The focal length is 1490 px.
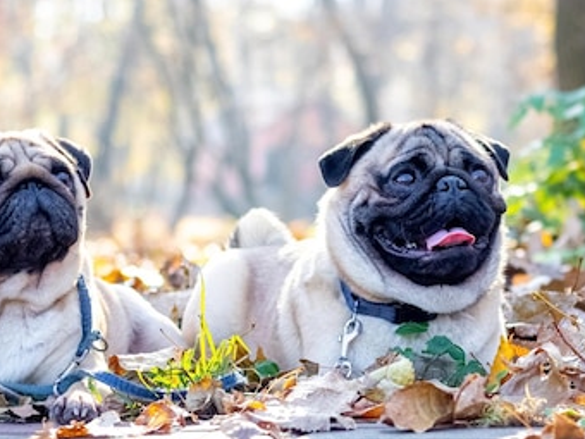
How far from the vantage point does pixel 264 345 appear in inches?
247

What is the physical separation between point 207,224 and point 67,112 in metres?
29.1

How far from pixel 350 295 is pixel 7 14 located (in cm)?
3874

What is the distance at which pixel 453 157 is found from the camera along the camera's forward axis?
18.2ft

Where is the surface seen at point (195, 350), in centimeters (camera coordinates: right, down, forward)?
(-41, 55, 623)

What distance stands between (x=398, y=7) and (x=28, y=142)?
52.8 metres

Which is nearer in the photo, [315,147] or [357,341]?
[357,341]

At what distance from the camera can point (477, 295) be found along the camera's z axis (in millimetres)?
5588

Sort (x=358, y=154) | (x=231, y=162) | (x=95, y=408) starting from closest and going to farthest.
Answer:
(x=95, y=408) → (x=358, y=154) → (x=231, y=162)

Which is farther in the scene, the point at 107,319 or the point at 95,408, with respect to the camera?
the point at 107,319

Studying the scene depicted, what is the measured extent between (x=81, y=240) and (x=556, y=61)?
8.78m

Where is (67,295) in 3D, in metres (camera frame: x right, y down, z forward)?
(-0.86, 0.29, 5.65)

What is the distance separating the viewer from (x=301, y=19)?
4642 centimetres

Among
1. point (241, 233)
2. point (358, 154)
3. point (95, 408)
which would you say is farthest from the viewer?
point (241, 233)

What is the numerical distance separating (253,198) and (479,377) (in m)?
26.8

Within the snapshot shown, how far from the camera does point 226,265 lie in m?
6.71

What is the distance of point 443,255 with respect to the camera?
540 cm

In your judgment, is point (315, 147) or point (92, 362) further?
point (315, 147)

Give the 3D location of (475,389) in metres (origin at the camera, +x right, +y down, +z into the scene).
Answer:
(0.55, 0.52, 4.53)

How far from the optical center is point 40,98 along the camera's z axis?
2135 inches

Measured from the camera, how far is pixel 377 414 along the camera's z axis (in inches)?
186

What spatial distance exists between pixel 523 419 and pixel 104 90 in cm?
5546

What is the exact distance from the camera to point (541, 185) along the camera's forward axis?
952 cm
